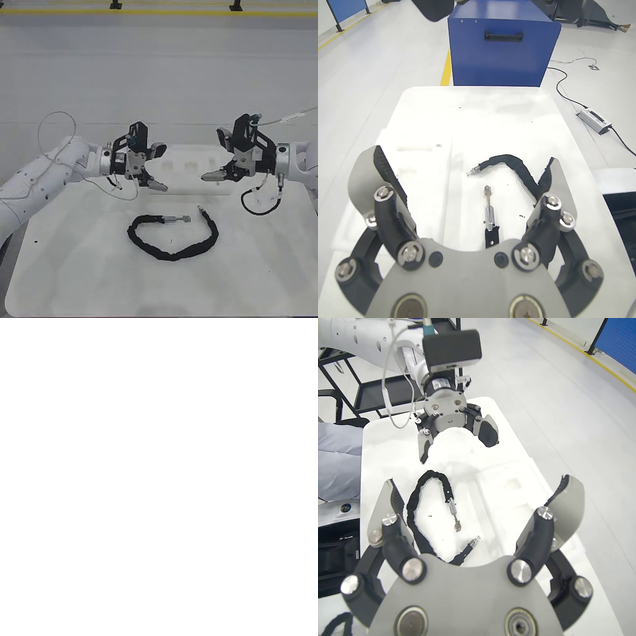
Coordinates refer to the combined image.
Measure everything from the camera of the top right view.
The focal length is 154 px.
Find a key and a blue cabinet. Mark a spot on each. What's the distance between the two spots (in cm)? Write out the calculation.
Key: at (487, 193), depth ≈ 36.1 cm
Blue cabinet: at (498, 44), depth ≈ 56.9 cm
Offset in the image plane ≈ 51.3 cm
Depth offset = 56.9 - 36.1 = 20.8 cm
Straight-line distance = √(offset in the image plane² + depth offset²) = √(51.3² + 20.8²) = 55.4 cm
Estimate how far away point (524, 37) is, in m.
0.545
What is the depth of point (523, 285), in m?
0.050
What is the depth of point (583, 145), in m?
1.213
